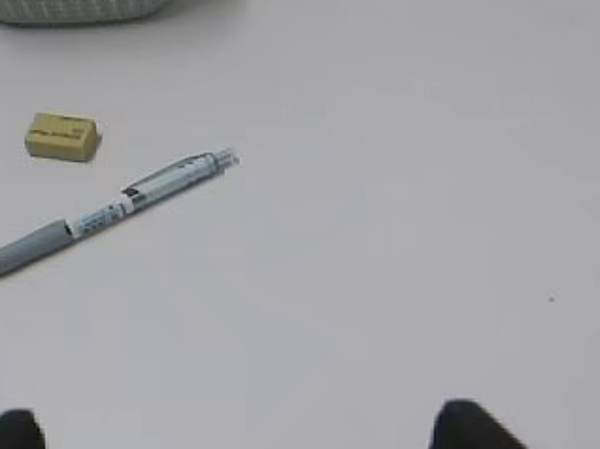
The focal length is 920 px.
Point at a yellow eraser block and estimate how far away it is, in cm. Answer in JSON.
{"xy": [53, 134], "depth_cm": 46.3}
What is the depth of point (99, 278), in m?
0.420
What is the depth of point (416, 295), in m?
0.405
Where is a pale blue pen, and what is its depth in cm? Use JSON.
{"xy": [166, 182], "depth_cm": 44.5}
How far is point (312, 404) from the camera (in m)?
0.375
